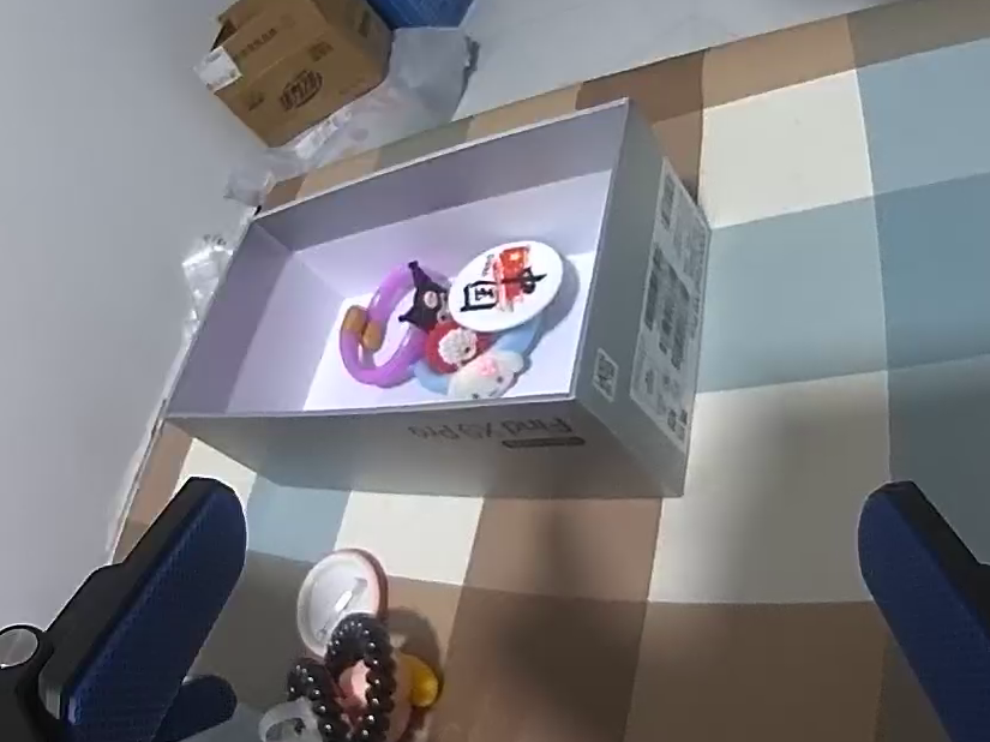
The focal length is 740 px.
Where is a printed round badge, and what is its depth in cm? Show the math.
Position in the image: (505, 285)
Edge pixels: (448, 310), (563, 262)
Apparent size = √((563 - 448)² + (310 - 262)²) = 125 px
Actual size ≈ 4.4 cm
Depth = focal length × actual size / apparent size = 740 × 4.4 / 125 = 26.0 cm
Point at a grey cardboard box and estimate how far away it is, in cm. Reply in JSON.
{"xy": [598, 410], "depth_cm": 16.4}
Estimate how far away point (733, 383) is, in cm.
21.1
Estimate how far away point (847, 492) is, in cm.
17.3
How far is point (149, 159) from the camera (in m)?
1.093
